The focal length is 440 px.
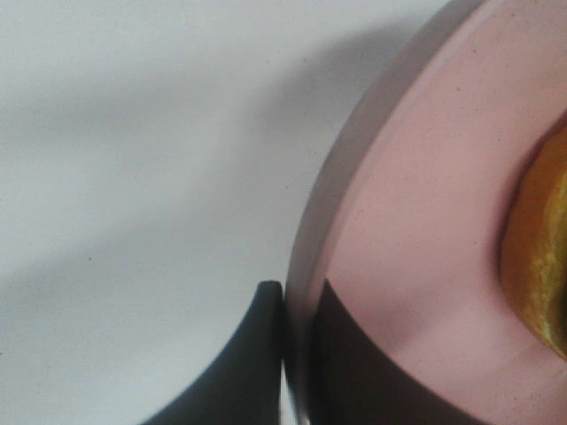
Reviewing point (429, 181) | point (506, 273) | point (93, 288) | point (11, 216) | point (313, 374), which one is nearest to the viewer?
point (313, 374)

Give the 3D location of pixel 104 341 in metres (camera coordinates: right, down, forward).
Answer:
(-0.087, 0.070, 0.216)

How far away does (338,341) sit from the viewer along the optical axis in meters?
0.085

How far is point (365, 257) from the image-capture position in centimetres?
12.5

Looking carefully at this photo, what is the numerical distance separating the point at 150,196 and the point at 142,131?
0.030 meters

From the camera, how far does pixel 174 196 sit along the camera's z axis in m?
0.205

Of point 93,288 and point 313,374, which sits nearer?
point 313,374

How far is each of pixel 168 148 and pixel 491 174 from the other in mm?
130

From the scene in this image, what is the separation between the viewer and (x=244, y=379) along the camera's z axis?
7.2 cm

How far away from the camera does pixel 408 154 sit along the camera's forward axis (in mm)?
119

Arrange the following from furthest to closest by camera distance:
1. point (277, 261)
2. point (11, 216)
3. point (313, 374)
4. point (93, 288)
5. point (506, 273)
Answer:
point (277, 261), point (93, 288), point (11, 216), point (506, 273), point (313, 374)

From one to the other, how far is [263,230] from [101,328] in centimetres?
9.1

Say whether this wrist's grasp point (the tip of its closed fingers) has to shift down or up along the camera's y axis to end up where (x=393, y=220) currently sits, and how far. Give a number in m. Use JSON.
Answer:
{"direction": "up", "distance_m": 0.025}

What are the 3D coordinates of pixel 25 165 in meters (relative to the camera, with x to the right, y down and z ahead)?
(-0.099, -0.012, 0.172)

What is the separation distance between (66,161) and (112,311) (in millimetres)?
76

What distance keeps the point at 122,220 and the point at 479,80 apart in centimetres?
15.3

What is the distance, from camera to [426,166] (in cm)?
12.4

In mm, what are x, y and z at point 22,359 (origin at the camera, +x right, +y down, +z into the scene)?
(-117, 73, 199)

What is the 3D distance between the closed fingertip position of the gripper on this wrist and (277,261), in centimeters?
13.1

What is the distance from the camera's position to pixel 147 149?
192 mm

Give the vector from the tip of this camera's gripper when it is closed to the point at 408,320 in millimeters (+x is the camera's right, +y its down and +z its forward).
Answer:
(39, 8, 20)

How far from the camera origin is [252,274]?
0.805 feet

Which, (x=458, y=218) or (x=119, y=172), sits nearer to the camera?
(x=458, y=218)

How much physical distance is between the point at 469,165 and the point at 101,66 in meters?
0.138

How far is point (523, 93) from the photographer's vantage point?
0.126 metres

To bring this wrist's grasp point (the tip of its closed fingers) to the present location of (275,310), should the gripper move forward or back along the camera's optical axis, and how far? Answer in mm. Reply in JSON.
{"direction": "back", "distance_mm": 22}

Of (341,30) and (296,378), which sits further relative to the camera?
(341,30)
